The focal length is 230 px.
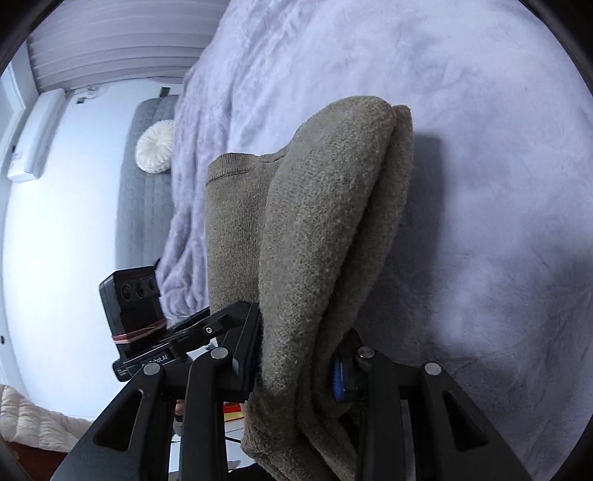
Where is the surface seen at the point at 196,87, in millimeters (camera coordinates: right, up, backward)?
(-539, 946, -967)

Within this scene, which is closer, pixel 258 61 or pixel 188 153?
pixel 258 61

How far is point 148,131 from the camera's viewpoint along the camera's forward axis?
1132 millimetres

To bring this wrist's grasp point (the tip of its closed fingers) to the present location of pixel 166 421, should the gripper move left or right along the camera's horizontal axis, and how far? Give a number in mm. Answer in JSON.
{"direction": "left", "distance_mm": 45}

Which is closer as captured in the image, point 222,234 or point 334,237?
point 334,237

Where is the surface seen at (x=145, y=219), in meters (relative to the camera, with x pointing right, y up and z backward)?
(-0.888, 0.202, -1.180)

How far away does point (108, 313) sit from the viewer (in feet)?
0.535

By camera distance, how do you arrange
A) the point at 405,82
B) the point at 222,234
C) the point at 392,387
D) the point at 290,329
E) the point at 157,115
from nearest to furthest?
1. the point at 392,387
2. the point at 290,329
3. the point at 405,82
4. the point at 222,234
5. the point at 157,115

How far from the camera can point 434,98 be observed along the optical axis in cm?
10.1

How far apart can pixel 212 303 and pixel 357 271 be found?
164mm

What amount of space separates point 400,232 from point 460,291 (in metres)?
0.054

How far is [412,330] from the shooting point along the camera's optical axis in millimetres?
123

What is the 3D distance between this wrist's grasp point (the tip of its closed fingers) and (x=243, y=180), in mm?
140

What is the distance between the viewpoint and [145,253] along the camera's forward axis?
1153 millimetres

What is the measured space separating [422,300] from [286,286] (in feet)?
0.288

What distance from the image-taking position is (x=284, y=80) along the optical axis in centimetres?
26.6

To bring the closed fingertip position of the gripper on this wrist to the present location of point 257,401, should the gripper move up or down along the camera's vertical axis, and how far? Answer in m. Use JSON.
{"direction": "down", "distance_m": 0.028}

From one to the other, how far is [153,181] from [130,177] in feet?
0.650

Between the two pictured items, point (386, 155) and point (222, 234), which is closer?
point (386, 155)

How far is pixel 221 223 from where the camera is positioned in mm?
208

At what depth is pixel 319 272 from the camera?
7.9cm

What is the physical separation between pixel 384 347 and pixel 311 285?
0.325 ft

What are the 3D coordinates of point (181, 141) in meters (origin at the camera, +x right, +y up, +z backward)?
(-0.571, 0.579, -0.986)

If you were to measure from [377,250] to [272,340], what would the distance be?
0.055m

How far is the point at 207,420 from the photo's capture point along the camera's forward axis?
46 millimetres

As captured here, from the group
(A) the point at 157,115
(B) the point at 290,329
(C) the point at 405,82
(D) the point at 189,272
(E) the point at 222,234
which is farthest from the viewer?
(A) the point at 157,115

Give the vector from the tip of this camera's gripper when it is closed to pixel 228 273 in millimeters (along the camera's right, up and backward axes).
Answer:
(-56, 18, -64)
